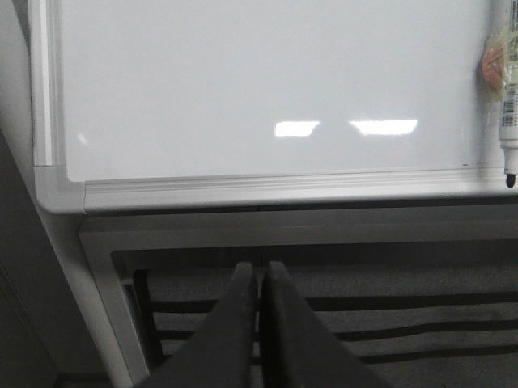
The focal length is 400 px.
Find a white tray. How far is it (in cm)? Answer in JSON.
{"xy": [170, 101], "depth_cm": 25.4}
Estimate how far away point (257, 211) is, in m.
0.278
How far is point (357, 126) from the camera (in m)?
0.253
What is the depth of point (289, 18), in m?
0.249
